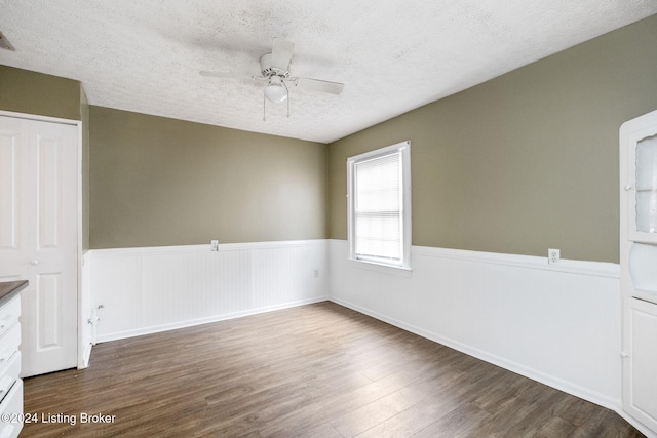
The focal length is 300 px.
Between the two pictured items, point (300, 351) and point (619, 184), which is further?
point (300, 351)

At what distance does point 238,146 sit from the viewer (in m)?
4.39

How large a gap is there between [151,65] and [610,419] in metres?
4.44

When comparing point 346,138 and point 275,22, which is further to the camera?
point 346,138

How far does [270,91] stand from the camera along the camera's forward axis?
7.67 feet

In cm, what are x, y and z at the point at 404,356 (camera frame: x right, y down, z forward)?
(77, 139, 303)

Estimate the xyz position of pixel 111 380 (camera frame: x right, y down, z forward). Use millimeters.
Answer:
(-1903, 1413, 2627)

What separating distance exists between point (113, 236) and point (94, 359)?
1.34 m

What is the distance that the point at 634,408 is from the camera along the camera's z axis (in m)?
1.95

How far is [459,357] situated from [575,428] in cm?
106

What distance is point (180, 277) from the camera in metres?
3.91

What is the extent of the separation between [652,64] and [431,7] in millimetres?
1552

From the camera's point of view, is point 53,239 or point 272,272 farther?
point 272,272

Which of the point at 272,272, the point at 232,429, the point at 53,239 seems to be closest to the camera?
the point at 232,429

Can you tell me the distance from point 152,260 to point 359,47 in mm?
3385

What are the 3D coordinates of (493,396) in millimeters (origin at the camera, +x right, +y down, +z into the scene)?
(1288, 1388, 2342)

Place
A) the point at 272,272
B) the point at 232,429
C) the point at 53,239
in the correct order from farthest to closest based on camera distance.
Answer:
the point at 272,272 > the point at 53,239 > the point at 232,429

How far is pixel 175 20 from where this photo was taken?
2.02 meters

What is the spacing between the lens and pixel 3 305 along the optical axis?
164cm

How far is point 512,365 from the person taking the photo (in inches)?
107

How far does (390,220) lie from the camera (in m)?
4.08

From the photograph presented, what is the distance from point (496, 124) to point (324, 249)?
10.5 ft

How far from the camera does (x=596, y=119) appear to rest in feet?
7.37
